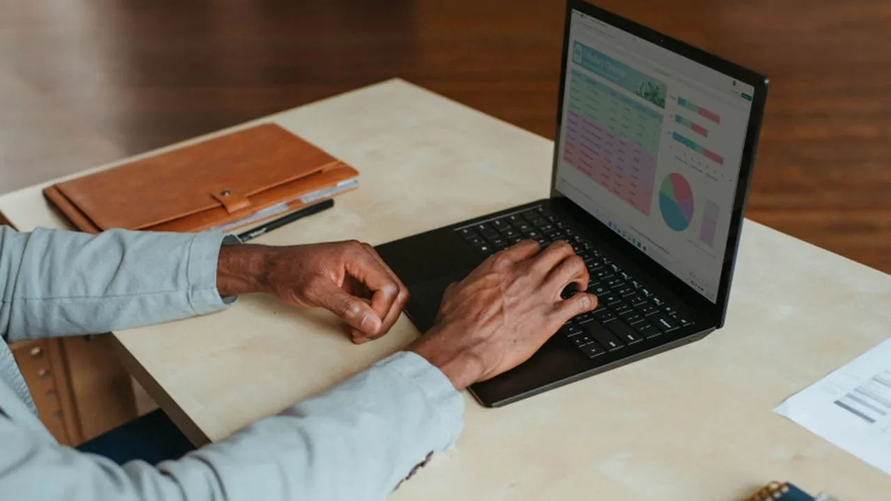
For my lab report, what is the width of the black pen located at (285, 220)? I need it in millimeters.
Maybe 9 millimeters.
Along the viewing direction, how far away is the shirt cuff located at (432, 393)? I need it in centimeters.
122 centimeters from the camera.
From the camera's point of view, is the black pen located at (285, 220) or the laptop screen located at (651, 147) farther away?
The black pen is farther.
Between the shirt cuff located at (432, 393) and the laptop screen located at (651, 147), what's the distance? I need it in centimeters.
Best guess: 34 centimeters.
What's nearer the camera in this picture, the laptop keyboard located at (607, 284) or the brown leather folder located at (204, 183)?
That would be the laptop keyboard.
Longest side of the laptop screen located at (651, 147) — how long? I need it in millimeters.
Approximately 308 millimeters.
